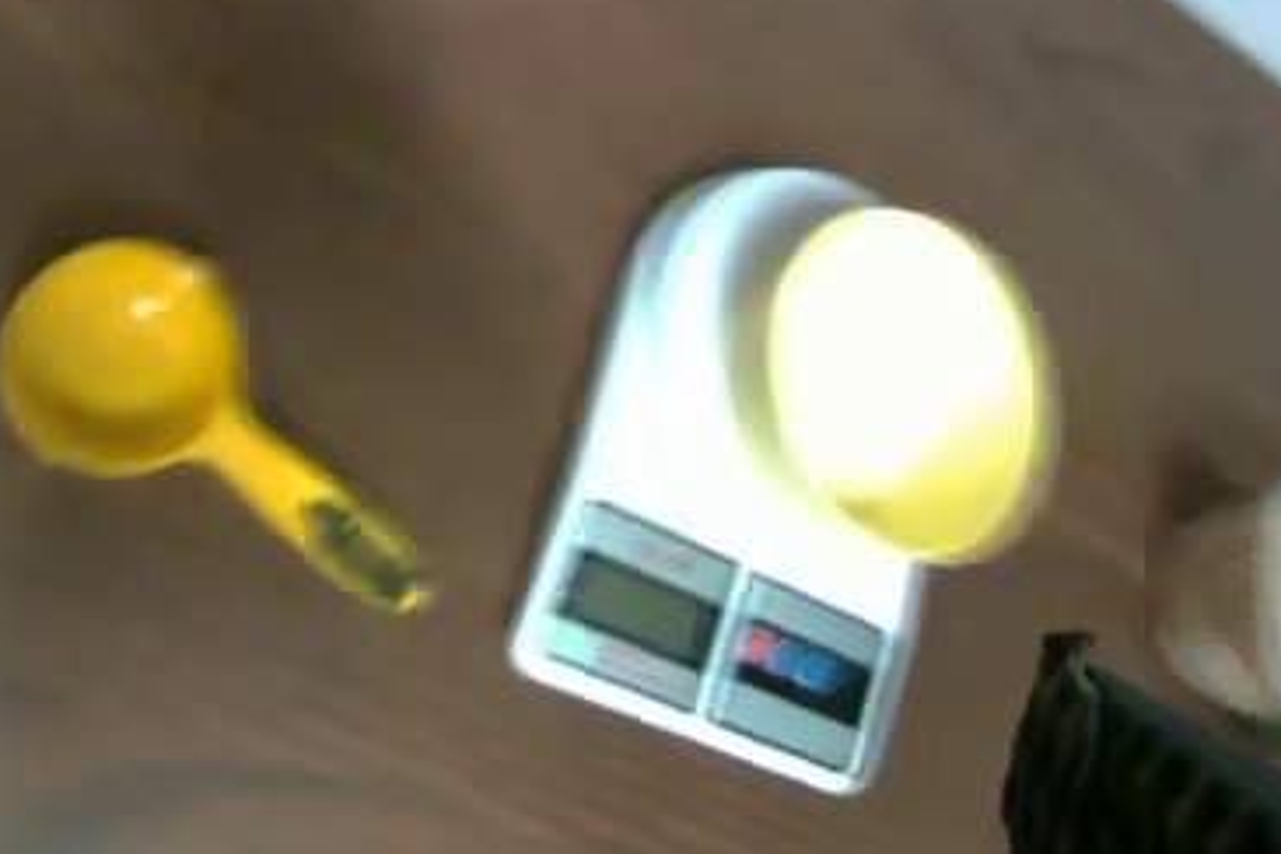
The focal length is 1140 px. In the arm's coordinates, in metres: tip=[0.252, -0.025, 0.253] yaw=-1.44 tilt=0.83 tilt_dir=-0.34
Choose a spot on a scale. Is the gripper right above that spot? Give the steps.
Scale: at (719, 610)
Spot straight below the gripper: (61, 656)
Error right in the picture: about 0.217 m
Error up in the picture: about 0.016 m
Picture right, in the arm's axes = (cos(yaw), sin(yaw)) = (cos(-1.44), sin(-1.44)) = (0.130, -0.991)
Picture up, in the arm's axes = (-sin(yaw), cos(yaw)) = (0.991, 0.130)
Move = error right * picture right + error up * picture up = 0.217 * (0.130, -0.991) + 0.016 * (0.991, 0.130) = (0.044, -0.213) m
Goal = tip + move = (0.252, -0.025) + (0.044, -0.213) = (0.296, -0.238) m
Length of the move = sqrt(0.044^2 + (-0.213)^2) = 0.217 m
Lined up (within 0.02 m)? 0.217 >= 0.02, so no
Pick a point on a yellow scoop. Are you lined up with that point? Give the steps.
Yellow scoop: at (117, 341)
Spot straight below the gripper: (61, 656)
Error right in the picture: about 0.005 m
Error up in the picture: about 0.088 m
Picture right, in the arm's axes = (cos(yaw), sin(yaw)) = (cos(-1.44), sin(-1.44)) = (0.130, -0.991)
Picture up, in the arm's axes = (-sin(yaw), cos(yaw)) = (0.991, 0.130)
Move = error right * picture right + error up * picture up = 0.005 * (0.130, -0.991) + 0.088 * (0.991, 0.130) = (0.088, 0.006) m
Goal = tip + move = (0.252, -0.025) + (0.088, 0.006) = (0.340, -0.019) m
Length of the move = sqrt(0.088^2 + 0.006^2) = 0.088 m
Lined up (within 0.02 m)? 0.088 >= 0.02, so no
